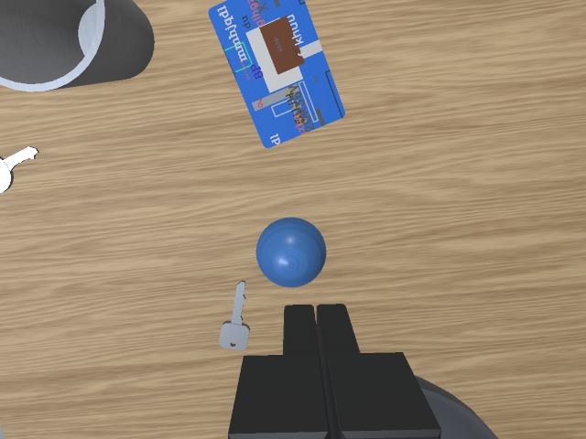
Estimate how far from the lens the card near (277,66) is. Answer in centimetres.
It's roughly 24.9 cm from the lens.
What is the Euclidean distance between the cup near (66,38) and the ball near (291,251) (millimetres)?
The distance is about 172 mm.
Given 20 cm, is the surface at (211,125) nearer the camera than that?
Nope
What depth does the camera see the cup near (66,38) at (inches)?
The camera is 9.2 in from the cup near (66,38).
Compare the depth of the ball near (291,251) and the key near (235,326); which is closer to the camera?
The ball is closer.
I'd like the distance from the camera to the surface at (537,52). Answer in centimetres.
Roughly 24.6 cm.
